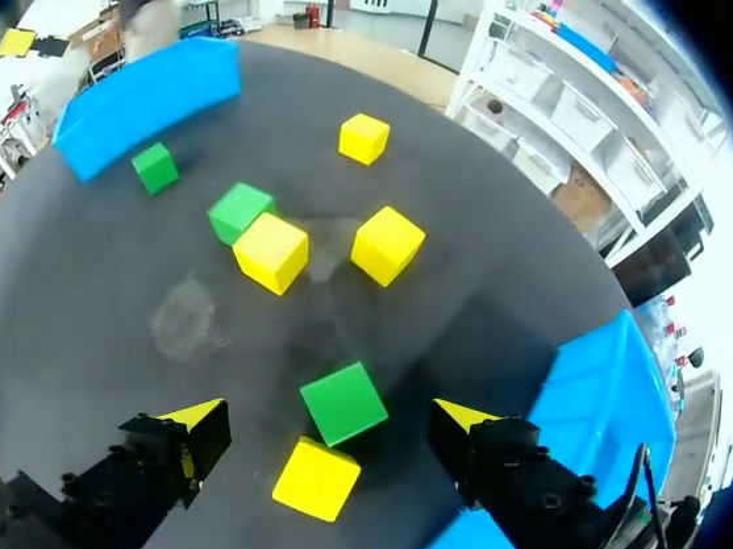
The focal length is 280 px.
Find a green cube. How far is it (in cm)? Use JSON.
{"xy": [345, 404], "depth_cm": 11.3}
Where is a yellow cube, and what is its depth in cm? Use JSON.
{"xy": [315, 478], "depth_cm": 9.9}
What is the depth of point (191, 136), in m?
0.216
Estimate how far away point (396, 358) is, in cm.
15.2
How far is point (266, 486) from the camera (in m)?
0.121
